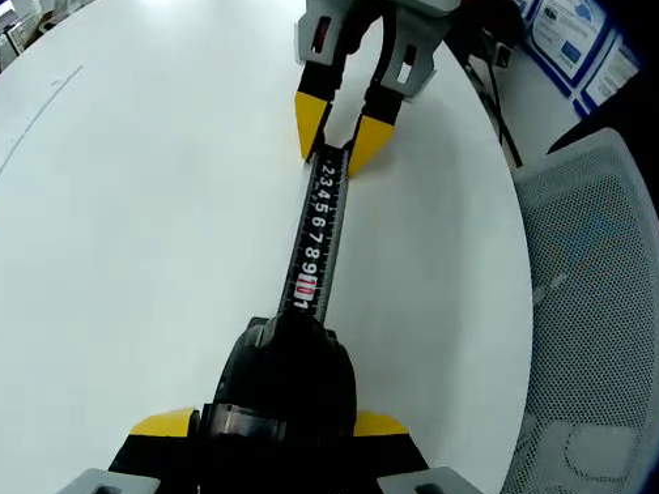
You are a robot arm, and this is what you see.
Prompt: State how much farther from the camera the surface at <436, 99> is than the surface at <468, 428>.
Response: 12.6 cm

